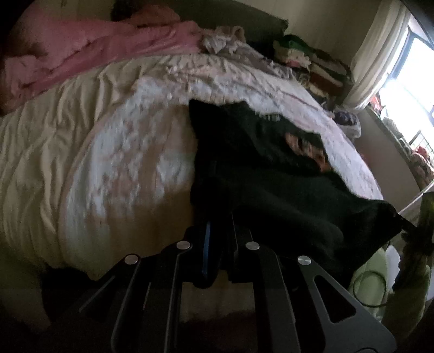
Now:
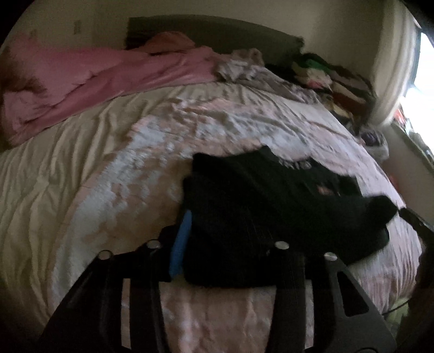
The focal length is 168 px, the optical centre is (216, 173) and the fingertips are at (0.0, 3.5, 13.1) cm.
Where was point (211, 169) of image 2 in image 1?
[204, 108]
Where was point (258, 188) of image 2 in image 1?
[238, 123]
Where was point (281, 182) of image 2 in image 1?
[255, 124]
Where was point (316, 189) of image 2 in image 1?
[284, 134]
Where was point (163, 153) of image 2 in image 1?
[164, 100]
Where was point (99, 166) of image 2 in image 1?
[109, 110]
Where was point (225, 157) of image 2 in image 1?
[214, 104]
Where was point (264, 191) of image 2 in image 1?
[242, 127]
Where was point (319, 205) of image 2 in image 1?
[285, 146]
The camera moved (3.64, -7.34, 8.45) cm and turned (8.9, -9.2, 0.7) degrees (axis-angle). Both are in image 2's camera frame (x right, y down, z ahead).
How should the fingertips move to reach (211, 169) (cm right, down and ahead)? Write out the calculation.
Same point in image 1: (204, 108)
Lens distortion: too large to triangulate
Depth ≈ 25.6 cm
Right of the camera = (x - centre x) * depth / focal length = (211 - 216) * 25.6 / 168 = -0.8 cm
Down from the camera = (y - centre y) * depth / focal length = (169 - 173) * 25.6 / 168 = -0.6 cm
From the fingertips = (right, down, depth) - fingertips = (-0.8, -0.6, 25.6) - (0.0, 3.5, 13.1) = (-0.8, -4.1, 12.5) cm
Between the fingers? no
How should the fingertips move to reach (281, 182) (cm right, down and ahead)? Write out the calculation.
Same point in image 1: (255, 124)
Lens distortion: too large to triangulate
Depth ≈ 28.5 cm
Right of the camera ≈ 11.7 cm
Down from the camera ≈ 1.6 cm
From the fingertips = (right, down, depth) - fingertips = (11.7, 1.6, 28.5) - (0.0, 3.5, 13.1) = (11.7, -1.9, 15.4) cm
Between the fingers? no
